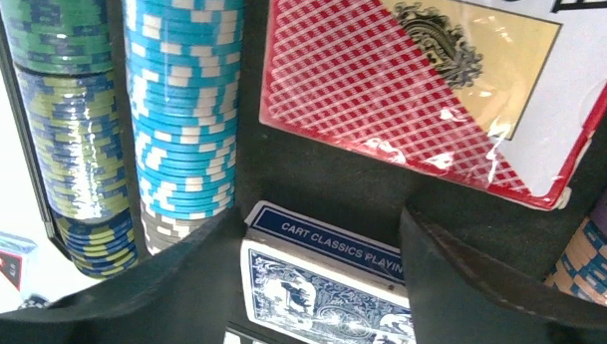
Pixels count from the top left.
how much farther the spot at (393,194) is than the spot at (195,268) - 5 cm
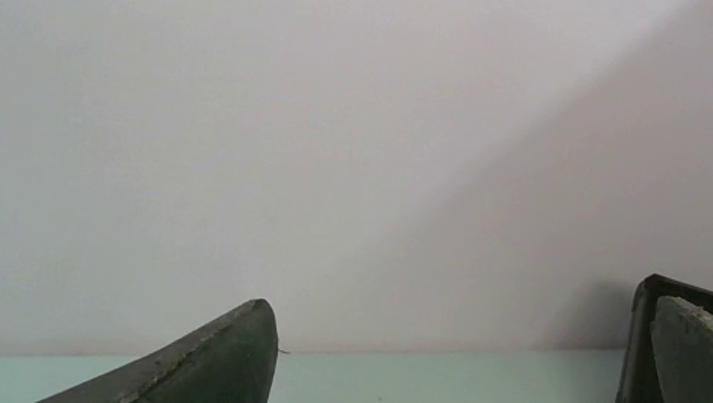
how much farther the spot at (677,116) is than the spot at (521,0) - 11 cm
